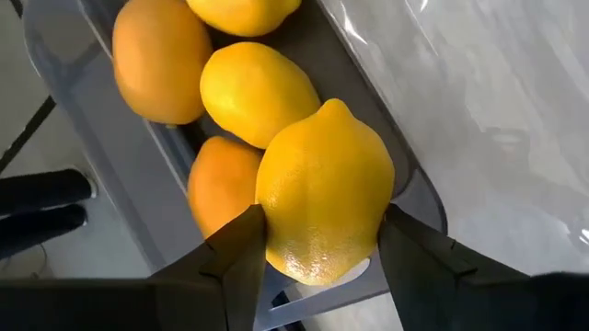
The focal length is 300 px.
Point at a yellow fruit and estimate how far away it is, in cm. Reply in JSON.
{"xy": [326, 173], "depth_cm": 9.3}
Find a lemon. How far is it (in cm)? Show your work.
Position in the image: (259, 93)
Opposite edges: (214, 118), (292, 62)
Size in pixels = √((292 − 214)² + (118 − 62)²) = 96 px
True size ≈ 4.8 cm
Depth = focal length × true size ÷ size in pixels = 300 × 4.8 ÷ 96 = 15.0 cm
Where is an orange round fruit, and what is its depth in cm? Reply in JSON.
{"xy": [224, 173], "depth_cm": 15.0}
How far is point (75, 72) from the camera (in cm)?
16.3
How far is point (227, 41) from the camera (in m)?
0.18
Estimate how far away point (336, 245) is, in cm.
9.7
